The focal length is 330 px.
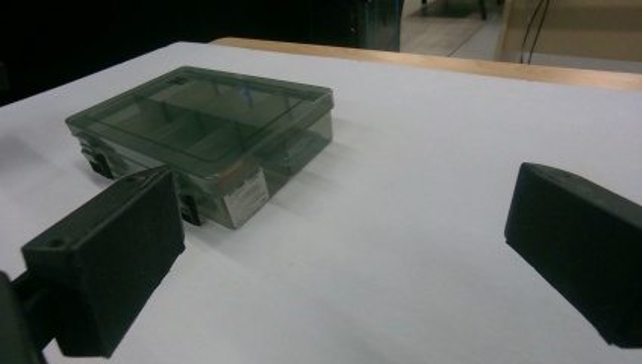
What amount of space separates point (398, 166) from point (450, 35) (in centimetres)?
281.4

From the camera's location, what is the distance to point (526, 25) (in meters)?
1.251

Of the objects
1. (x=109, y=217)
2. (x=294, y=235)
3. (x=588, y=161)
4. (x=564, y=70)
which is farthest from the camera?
(x=564, y=70)

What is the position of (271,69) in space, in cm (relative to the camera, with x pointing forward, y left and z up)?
(45.7, 6.8, 15.6)

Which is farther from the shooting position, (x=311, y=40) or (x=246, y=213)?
(x=311, y=40)

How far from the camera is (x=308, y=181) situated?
25.4 cm

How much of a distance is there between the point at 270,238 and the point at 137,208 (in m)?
0.144

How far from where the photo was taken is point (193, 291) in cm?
18.6

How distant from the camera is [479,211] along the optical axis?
20.8cm

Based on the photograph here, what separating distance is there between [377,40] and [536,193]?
185.4 centimetres

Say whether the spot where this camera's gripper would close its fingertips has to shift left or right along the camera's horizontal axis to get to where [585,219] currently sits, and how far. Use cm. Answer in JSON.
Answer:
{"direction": "right", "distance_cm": 4.3}

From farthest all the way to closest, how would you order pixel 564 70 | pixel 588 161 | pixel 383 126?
pixel 564 70 > pixel 383 126 > pixel 588 161

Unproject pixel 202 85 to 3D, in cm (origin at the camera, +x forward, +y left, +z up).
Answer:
(32.4, 11.7, 9.4)

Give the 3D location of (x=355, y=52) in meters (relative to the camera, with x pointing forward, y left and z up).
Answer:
(0.537, -0.056, 0.211)

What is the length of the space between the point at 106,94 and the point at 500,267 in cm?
51.1

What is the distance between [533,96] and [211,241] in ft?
1.042

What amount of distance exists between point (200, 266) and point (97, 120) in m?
0.176

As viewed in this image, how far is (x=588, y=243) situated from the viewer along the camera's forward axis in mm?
64

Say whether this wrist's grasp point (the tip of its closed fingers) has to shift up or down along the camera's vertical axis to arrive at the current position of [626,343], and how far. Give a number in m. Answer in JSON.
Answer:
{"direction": "down", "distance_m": 0.023}

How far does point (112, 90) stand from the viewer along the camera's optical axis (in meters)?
0.466

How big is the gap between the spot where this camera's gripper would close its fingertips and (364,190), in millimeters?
128

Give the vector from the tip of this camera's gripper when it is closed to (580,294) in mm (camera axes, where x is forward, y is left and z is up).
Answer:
(-46, -44, -16)

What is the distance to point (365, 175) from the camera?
25.1cm

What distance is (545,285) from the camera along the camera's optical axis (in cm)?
16.4

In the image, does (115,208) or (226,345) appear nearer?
(115,208)

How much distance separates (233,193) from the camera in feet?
0.676

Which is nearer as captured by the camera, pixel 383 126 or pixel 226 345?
pixel 226 345
